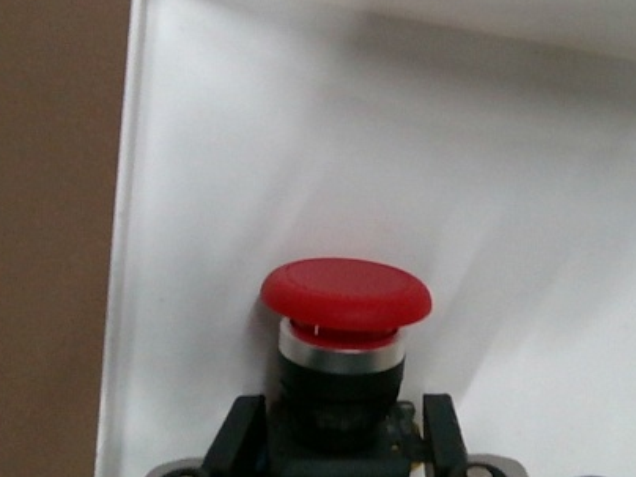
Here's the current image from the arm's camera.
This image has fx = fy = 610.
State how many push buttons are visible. There is one push button visible.
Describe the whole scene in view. A red mushroom-shaped push button with a silver collar and a black base sits in front of a white surface. Dark gripper fingers are at the bottom of the view, on either side of the button's base. A plain brown area runs along the left side.
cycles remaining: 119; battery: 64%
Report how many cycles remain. There are 119 cycles remaining.
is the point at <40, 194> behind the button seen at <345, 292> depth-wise Yes
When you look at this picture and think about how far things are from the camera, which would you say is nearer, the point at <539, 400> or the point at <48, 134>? point at <539, 400>
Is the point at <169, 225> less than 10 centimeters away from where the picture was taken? No
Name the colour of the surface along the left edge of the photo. The surface along the left edge is brown.
